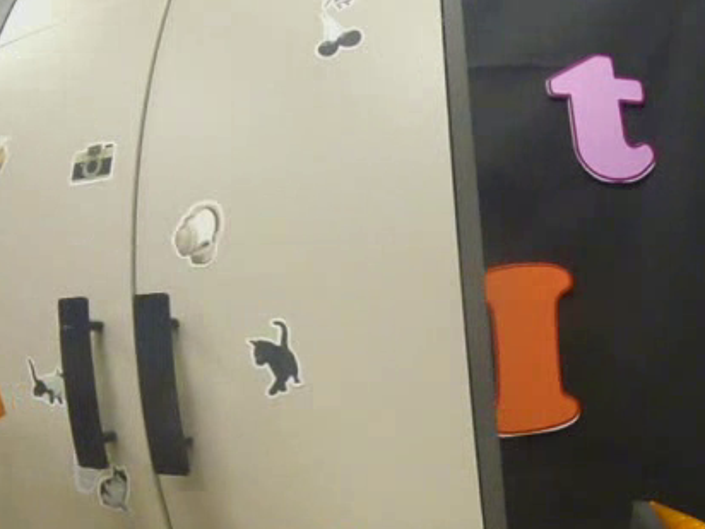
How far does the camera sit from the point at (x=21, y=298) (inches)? The point at (x=21, y=298) sits about 16.7 inches away.
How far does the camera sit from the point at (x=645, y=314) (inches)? The point at (x=645, y=314) sits about 32.8 inches away.
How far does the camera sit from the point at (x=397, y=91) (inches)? The point at (x=397, y=91) sits about 15.5 inches away.
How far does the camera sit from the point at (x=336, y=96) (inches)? The point at (x=336, y=96) sits about 15.7 inches away.
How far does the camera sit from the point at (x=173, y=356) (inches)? The point at (x=173, y=356) sits about 14.3 inches away.
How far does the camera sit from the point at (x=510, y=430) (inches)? The point at (x=510, y=430) sits about 34.1 inches away.
